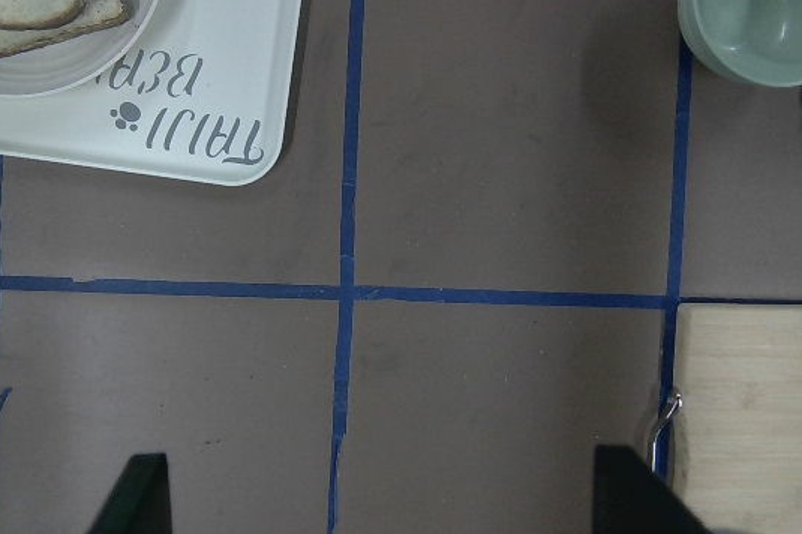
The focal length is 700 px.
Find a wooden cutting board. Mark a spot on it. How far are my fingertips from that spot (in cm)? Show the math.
Where the fingertips would meet: at (376, 464), depth ≈ 16.0 cm
Wooden cutting board: at (736, 431), depth ≈ 48.6 cm
Ahead = object depth - fingertip depth = 48.6 - 16.0 = 32.6 cm
Right of the fingertips ≈ 27.6 cm
Down from the fingertips ≈ 9.5 cm
Straight-line distance = √(ahead² + right² + down²) = √(32.6² + 27.6² + 9.5²) = 43.8 cm
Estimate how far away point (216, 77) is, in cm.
47.6
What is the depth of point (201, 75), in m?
0.476
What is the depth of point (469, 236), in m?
0.489
